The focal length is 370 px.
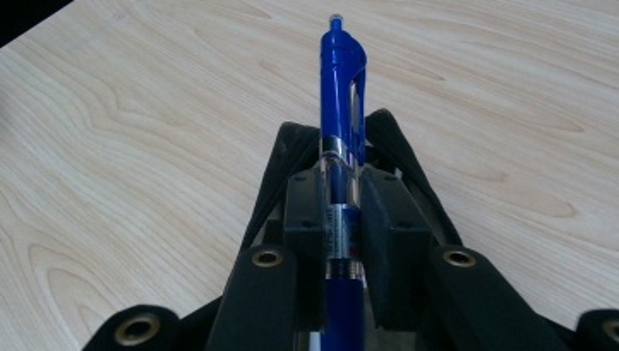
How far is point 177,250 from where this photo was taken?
9.36 inches

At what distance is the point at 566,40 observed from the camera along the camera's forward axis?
0.297 metres

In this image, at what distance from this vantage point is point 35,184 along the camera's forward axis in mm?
285

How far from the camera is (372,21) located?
0.340 meters

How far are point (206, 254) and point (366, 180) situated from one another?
16.3cm

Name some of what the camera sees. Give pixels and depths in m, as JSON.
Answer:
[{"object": "blue pen", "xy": [342, 134], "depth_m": 0.116}]

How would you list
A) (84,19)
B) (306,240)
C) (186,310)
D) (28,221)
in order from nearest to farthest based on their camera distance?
(306,240) < (186,310) < (28,221) < (84,19)

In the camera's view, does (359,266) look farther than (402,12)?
No

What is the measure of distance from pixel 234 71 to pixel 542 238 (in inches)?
10.35

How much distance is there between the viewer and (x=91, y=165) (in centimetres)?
28.7

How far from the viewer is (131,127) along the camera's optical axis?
0.304 meters

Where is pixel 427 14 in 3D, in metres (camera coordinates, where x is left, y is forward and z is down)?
(-0.105, 0.336, -0.144)

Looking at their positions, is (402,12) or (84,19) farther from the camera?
(84,19)

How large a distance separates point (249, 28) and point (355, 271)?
31.9cm

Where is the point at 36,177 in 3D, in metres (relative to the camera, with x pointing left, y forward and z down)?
(0.214, 0.288, 0.001)

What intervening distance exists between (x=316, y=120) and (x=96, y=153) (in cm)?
17.6

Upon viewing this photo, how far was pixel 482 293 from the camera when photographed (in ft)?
0.203

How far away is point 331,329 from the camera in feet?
0.292
